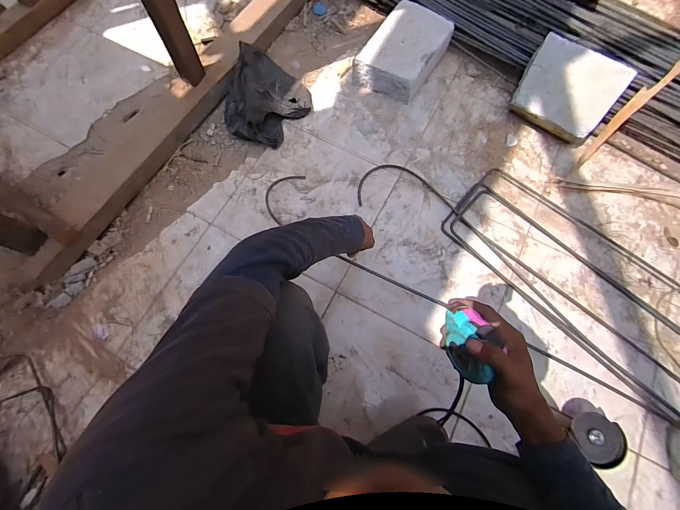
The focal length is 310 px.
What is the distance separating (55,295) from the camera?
80.3 cm

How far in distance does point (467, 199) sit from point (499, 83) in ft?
1.619

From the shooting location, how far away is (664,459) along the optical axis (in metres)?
0.697

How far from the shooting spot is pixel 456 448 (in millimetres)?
479

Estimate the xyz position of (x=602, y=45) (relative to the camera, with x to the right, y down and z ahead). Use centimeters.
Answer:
(80.6, -64.5, 95.4)

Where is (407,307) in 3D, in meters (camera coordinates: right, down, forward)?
(0.176, 0.137, 0.806)

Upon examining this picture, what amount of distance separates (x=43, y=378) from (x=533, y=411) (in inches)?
39.80

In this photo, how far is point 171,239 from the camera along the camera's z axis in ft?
2.810

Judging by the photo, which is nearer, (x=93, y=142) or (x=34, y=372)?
(x=34, y=372)

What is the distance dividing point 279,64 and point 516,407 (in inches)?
44.90

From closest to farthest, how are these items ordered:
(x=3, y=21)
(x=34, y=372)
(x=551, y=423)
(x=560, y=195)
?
1. (x=551, y=423)
2. (x=34, y=372)
3. (x=560, y=195)
4. (x=3, y=21)

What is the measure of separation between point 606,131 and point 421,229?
2.112 ft

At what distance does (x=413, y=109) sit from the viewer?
1.017 metres

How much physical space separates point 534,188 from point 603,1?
742mm

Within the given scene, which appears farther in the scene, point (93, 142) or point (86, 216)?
point (93, 142)

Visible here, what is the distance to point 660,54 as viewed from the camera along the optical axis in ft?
3.199

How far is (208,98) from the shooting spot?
37.87 inches

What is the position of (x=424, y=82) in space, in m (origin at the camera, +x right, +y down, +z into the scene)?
(0.288, -0.588, 1.060)

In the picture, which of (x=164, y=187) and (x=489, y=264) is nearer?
(x=489, y=264)

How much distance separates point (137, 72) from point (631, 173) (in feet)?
5.253

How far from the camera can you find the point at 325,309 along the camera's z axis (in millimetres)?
800

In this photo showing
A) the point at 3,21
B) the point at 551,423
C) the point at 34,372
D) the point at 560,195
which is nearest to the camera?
the point at 551,423

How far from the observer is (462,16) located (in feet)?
3.439
